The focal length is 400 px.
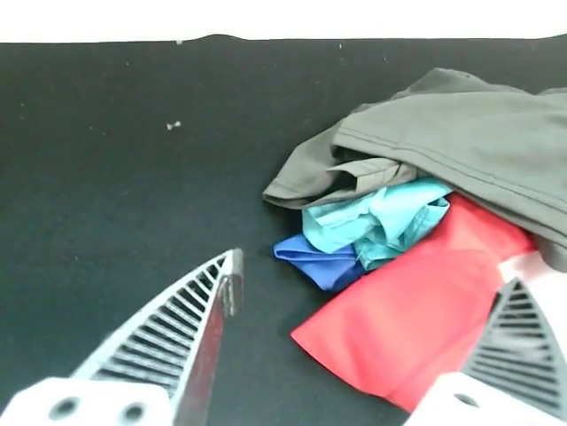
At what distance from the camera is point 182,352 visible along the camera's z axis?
9.0 centimetres

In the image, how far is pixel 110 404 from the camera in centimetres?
7.2

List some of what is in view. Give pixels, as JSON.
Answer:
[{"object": "crumpled red cloth shirt", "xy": [416, 327]}]

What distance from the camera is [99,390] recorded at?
0.243ft

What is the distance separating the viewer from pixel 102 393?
7.4cm

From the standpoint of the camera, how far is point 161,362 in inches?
3.41

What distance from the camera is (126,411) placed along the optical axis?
2.82 inches

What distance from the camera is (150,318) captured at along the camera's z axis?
9.7 centimetres
